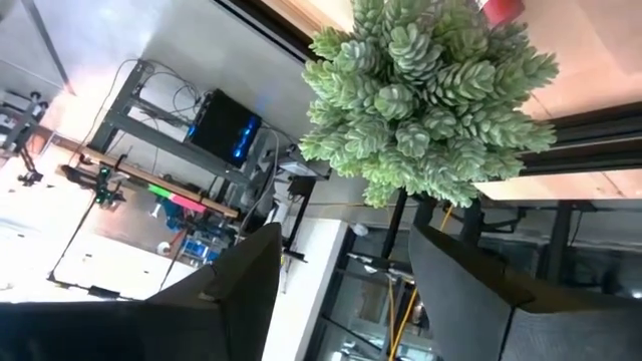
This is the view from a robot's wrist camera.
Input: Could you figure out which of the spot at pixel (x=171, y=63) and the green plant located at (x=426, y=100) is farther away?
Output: spot at pixel (x=171, y=63)
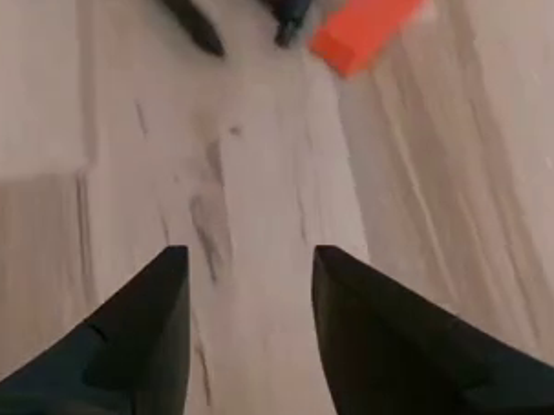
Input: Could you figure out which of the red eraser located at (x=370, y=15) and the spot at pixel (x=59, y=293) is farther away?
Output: red eraser located at (x=370, y=15)
